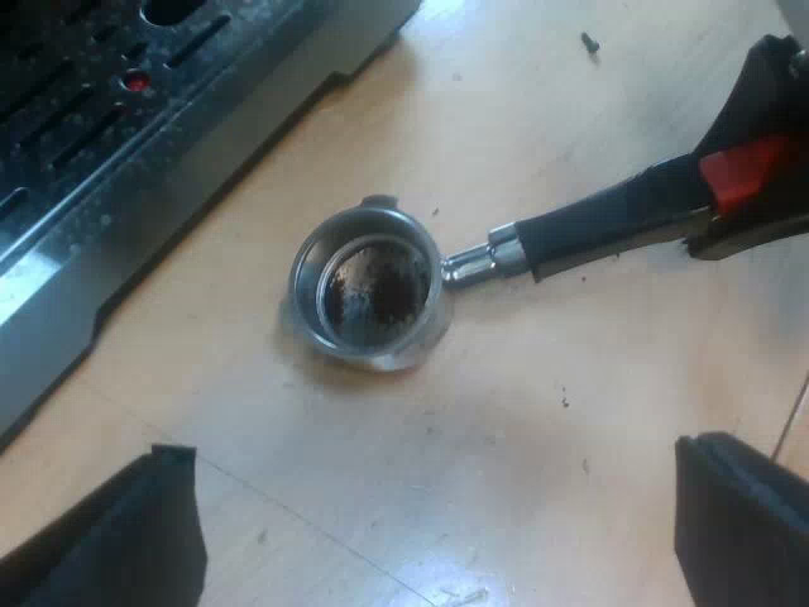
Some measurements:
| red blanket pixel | not in frame |
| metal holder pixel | (x=367, y=291) |
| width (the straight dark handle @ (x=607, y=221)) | 2.4 cm |
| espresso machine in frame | true |
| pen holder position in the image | not in frame |
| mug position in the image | mug not visible |
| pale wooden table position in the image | (x=569, y=417) |
